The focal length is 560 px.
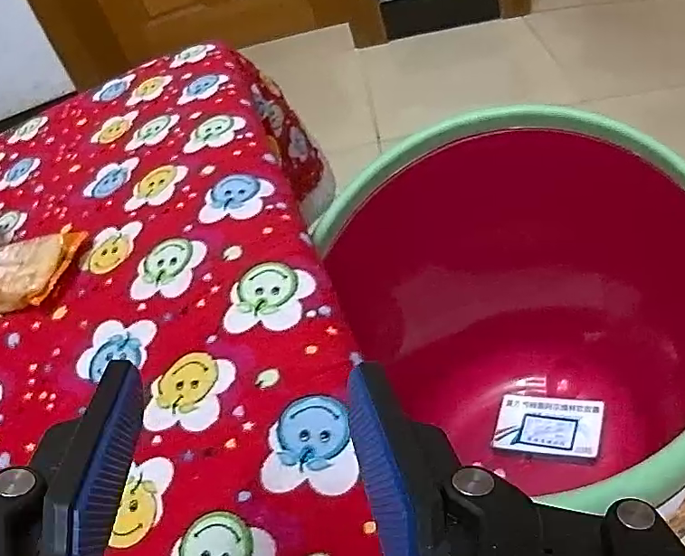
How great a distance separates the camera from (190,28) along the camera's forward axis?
1.650m

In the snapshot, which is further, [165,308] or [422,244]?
[422,244]

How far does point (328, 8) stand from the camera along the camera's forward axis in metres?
1.617

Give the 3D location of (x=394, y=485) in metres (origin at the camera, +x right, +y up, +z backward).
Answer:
(0.009, -0.032, -0.083)

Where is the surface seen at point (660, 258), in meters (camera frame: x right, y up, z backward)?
(0.194, 0.008, -0.300)

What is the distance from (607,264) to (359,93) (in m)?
1.140

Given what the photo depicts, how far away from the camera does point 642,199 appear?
11.60 inches

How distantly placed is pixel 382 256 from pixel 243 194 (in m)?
0.111

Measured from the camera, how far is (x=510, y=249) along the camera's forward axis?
38.0 cm

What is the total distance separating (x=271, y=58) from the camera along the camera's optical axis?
5.320 feet

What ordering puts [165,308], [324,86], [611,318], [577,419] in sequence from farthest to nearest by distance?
1. [324,86]
2. [577,419]
3. [611,318]
4. [165,308]

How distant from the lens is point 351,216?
0.328 meters

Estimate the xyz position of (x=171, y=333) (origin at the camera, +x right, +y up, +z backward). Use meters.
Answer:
(-0.073, -0.024, -0.232)

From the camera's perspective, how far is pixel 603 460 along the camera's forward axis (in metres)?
0.390

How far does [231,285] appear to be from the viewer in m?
0.240

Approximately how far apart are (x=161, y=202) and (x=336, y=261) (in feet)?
0.344

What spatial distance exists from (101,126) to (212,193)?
0.568ft

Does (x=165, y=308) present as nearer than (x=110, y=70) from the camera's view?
Yes

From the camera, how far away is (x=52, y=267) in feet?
0.855

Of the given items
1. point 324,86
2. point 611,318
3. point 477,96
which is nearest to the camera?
point 611,318

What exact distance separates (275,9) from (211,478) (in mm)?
1709

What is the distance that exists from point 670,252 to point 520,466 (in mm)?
209

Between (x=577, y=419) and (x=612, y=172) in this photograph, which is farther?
(x=577, y=419)
